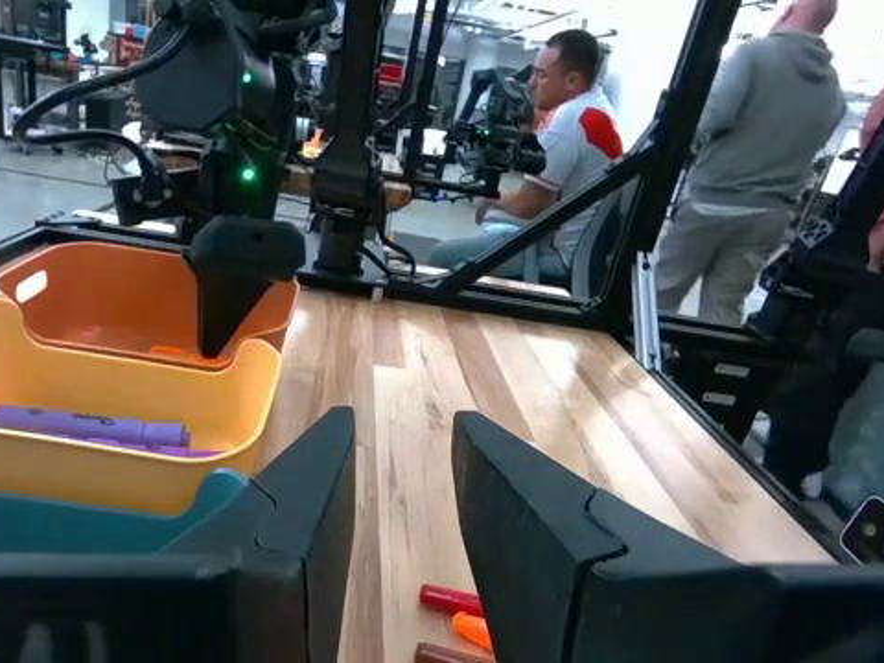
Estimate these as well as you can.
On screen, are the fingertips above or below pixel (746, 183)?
below
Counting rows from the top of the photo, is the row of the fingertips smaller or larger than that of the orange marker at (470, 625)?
smaller
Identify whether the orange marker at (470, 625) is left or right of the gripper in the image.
right
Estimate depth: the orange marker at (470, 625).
30.6 centimeters
